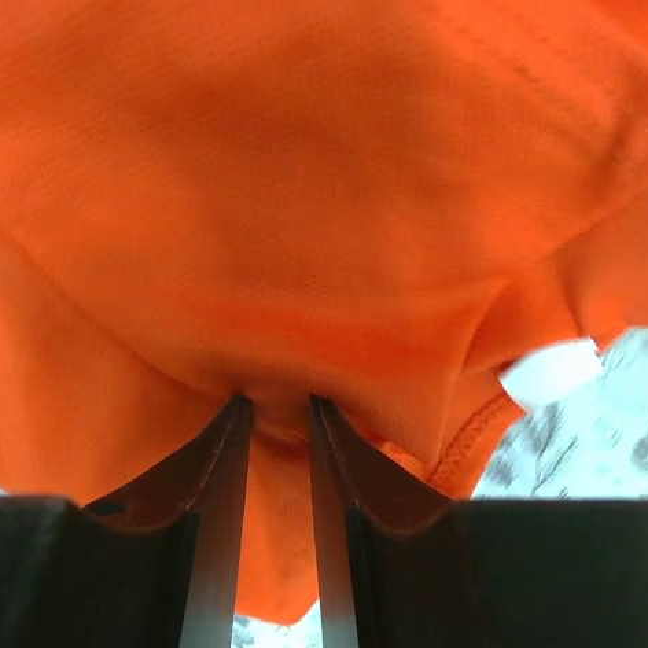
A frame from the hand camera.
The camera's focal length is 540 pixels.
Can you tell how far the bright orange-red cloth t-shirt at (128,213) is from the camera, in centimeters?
11.7

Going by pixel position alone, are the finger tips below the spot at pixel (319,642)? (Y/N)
N.

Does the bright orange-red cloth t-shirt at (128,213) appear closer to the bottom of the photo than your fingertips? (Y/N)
N.

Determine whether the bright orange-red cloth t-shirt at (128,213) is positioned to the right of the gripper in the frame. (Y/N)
N.

